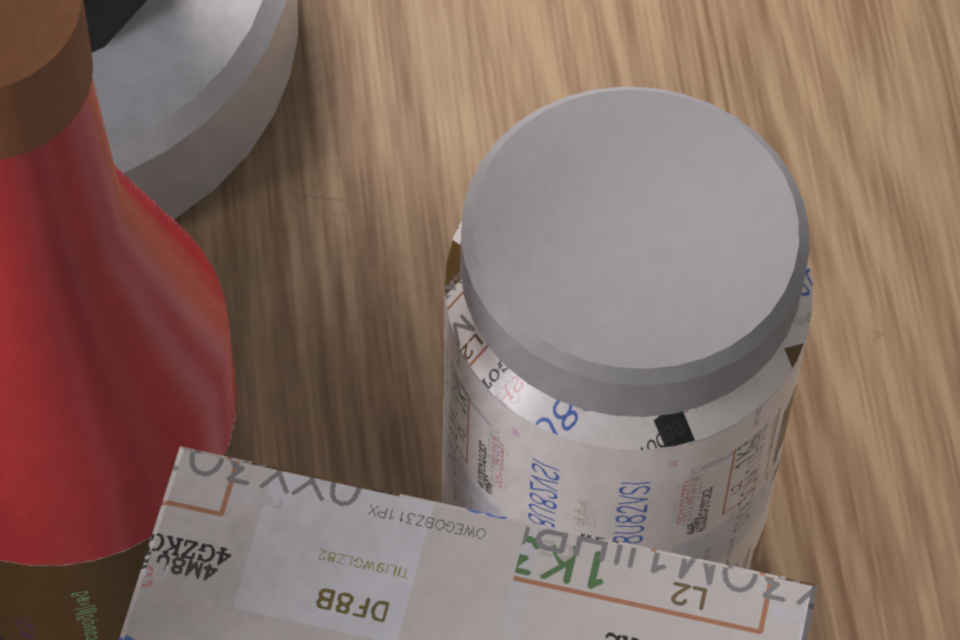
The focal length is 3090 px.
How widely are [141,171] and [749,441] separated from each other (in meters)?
0.171

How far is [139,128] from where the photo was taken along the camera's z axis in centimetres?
64.2

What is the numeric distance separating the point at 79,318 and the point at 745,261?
0.115 m

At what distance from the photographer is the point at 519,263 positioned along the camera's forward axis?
51.1cm

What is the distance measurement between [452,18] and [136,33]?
0.267 ft

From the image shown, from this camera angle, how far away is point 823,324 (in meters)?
0.662

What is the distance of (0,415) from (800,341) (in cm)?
14.0

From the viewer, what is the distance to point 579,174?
20.47 inches

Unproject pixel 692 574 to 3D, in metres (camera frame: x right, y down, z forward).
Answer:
(0.029, 0.035, 0.421)

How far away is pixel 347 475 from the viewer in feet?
2.107

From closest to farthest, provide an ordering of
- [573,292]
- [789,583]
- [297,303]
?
[789,583]
[573,292]
[297,303]

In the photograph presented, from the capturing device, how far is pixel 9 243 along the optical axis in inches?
17.50

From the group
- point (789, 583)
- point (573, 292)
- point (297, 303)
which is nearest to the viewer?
point (789, 583)

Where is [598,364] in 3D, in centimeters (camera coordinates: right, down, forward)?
(1.9, 0.7, 50.2)

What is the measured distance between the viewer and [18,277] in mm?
452

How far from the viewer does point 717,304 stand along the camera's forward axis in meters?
0.508

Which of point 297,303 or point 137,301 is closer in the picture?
point 137,301

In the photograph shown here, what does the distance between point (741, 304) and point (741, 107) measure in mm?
187

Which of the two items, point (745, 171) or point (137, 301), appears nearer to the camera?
point (137, 301)

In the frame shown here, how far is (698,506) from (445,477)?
2.39 inches

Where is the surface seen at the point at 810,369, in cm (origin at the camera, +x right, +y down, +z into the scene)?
(7.0, 1.1, 65.6)

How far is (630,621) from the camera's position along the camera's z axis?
41.8cm

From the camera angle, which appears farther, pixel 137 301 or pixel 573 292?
pixel 573 292
